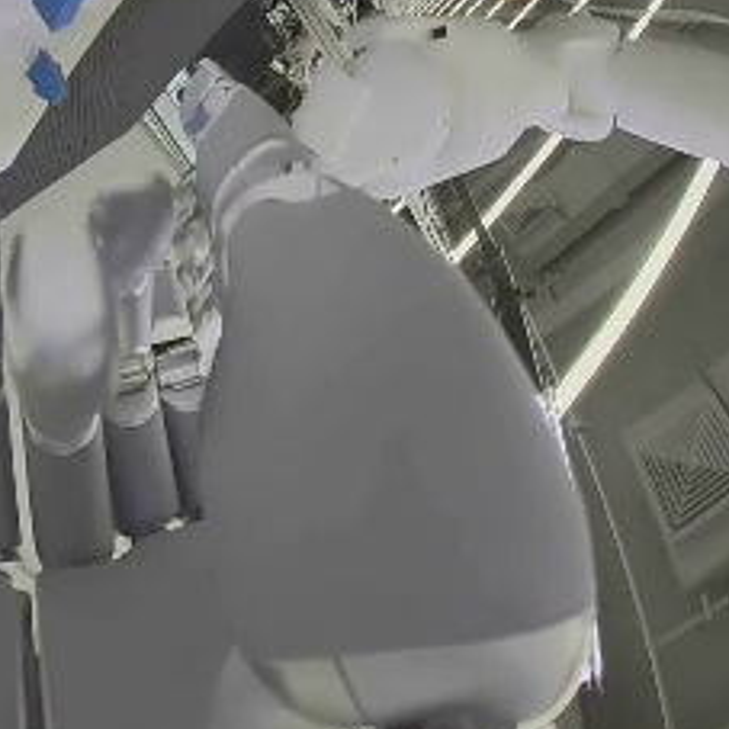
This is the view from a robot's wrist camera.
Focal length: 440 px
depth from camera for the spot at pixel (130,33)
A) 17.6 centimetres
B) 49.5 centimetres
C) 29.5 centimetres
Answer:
C
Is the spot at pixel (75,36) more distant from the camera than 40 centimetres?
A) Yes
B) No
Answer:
B
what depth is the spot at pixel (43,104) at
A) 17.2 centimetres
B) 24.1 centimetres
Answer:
B
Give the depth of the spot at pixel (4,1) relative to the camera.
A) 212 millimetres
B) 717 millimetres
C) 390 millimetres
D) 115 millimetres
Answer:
D
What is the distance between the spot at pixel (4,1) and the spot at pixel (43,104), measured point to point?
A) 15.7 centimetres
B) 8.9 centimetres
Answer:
A
